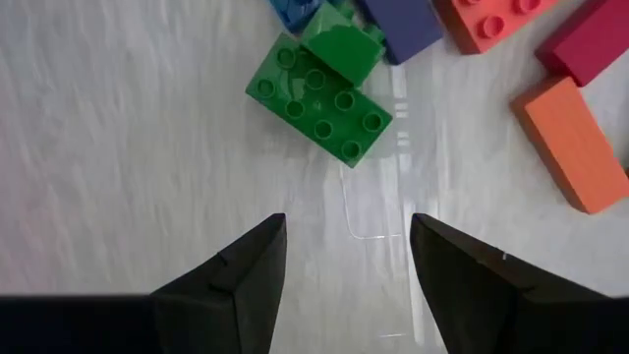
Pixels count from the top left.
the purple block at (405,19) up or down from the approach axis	up
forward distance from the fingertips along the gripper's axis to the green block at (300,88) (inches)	2
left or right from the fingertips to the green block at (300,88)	left
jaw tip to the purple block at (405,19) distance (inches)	4
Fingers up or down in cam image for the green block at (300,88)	up
